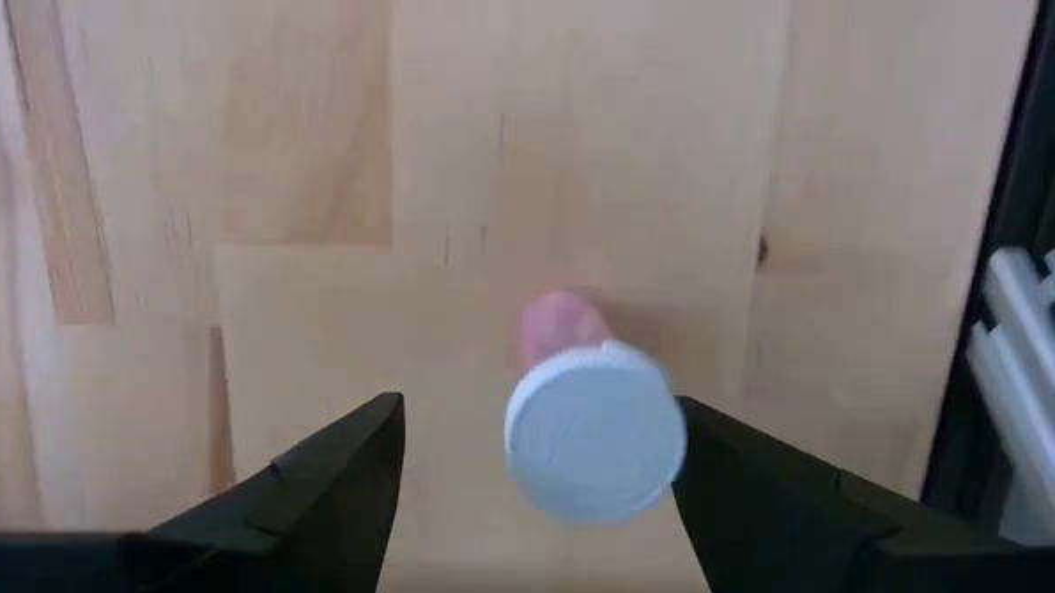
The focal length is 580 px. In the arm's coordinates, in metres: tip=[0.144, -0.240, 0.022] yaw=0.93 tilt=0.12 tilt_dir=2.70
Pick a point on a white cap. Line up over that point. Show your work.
White cap: pixel (595, 434)
Where the gripper would land: (545, 423)
Offset right in the image ≈ 0.007 m
Offset up in the image ≈ 0.008 m
Image right, in the arm's axes = (cos(yaw), sin(yaw)) = (cos(0.93), sin(0.93)) = (0.598, 0.802)
Image up, in the arm's axes = (-sin(yaw), cos(yaw)) = (-0.802, 0.598)
Move = offset right × image right + offset up × image up = 0.007 × (0.598, 0.802) + 0.008 × (-0.802, 0.598) = (-0.002, 0.010) m
New position = tip + move = (0.144, -0.240) + (-0.002, 0.010) = (0.142, -0.230) m
Length of the move = √((-0.002)² + 0.010²) = 0.010 m
Lined up to begin with (within 0.02 m)? 0.010 < 0.02, so yes
